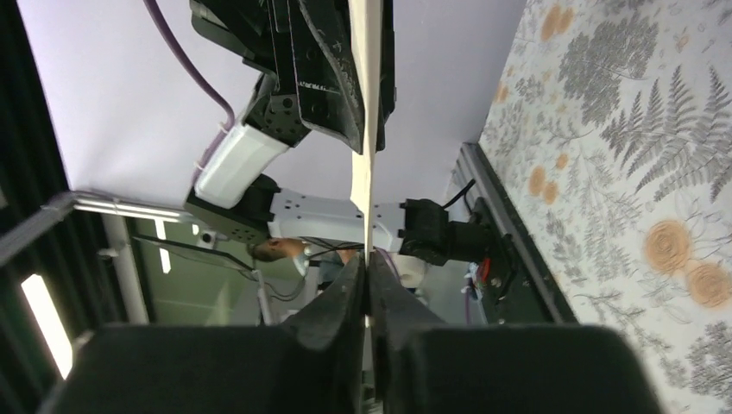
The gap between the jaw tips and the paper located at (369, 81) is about 7 cm.
